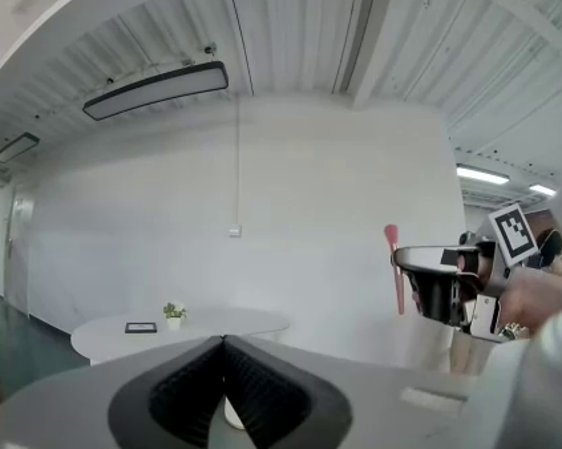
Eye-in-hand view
(1) At what distance from the camera does the spot at <246, 128> appear? (Unit: metres) Leave out the unit.
Solution: 1.71
(2) Judging by depth only, is the spot at <259, 65> nearer to the viewer than the spot at <79, 137>? Yes or no?
Solution: yes
(3) what is distance of the spot at <43, 161> to the camera
(Unit: metres) Leave out the unit.
Solution: 1.64
(4) Distance of the spot at <303, 291> from camera < 2 m? Yes or no?
Solution: yes
